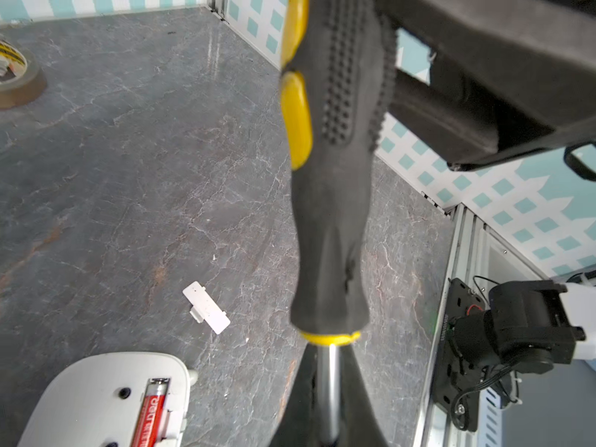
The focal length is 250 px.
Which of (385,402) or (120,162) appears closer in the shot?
(385,402)

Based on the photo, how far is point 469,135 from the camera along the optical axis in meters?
0.074

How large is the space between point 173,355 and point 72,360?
7.4 centimetres

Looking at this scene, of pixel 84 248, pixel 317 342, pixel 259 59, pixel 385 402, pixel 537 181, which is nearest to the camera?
pixel 317 342

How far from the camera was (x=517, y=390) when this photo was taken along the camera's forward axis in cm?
36.0

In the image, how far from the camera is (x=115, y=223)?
0.960ft

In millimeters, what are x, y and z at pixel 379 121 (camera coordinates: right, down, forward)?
(18, -21, 53)

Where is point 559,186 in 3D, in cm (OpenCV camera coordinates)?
(49.4, -6.5, 42.0)

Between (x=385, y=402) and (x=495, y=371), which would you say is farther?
(x=495, y=371)

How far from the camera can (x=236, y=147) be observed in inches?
15.84

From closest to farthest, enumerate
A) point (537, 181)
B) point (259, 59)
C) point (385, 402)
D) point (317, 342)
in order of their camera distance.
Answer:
point (317, 342) < point (385, 402) < point (537, 181) < point (259, 59)

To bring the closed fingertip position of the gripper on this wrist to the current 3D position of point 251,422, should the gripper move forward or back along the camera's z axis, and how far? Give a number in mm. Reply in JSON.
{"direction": "forward", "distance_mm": 152}

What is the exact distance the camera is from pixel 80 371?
21.6 cm

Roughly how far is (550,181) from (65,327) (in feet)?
2.353

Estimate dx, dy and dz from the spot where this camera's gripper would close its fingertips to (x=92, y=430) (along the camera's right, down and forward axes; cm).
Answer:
(-15.2, 8.7, 9.8)

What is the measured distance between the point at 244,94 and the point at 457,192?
488 mm

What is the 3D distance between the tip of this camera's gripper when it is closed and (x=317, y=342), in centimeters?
4.1

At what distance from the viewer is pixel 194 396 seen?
0.244m

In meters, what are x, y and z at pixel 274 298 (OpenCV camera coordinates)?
(-0.027, 0.084, 0.310)

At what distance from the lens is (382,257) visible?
40.0 cm

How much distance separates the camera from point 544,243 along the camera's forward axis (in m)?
0.496

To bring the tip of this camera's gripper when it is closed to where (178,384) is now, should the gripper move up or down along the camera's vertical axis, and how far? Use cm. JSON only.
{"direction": "down", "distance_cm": 7.4}

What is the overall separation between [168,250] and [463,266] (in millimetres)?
491

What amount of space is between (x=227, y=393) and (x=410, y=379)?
0.745 ft

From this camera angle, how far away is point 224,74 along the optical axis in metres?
0.477

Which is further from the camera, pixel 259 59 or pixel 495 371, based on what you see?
pixel 259 59

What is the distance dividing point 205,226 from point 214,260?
0.043 meters
